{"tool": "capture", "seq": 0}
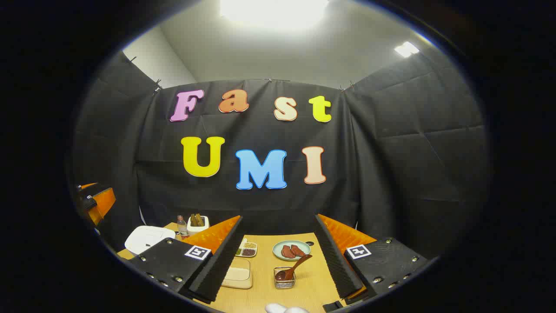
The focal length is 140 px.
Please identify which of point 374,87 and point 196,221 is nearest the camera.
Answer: point 196,221
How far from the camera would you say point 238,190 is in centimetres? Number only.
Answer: 87.8
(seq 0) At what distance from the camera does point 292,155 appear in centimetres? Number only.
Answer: 98.3
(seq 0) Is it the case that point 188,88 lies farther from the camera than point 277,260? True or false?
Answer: true
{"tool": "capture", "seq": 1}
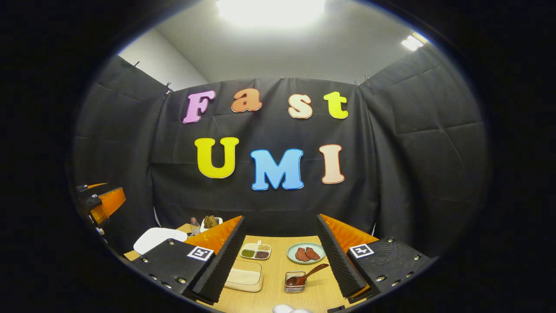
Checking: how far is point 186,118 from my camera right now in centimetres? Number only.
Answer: 88.0
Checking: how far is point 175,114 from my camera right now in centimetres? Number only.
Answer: 86.7
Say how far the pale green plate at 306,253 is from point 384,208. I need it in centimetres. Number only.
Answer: 57.5
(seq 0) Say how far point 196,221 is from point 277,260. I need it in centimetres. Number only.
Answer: 46.2
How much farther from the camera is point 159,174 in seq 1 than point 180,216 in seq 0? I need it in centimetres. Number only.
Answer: 25.3
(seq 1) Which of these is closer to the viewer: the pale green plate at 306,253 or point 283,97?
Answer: pale green plate at 306,253
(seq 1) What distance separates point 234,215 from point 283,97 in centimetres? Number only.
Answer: 104.3
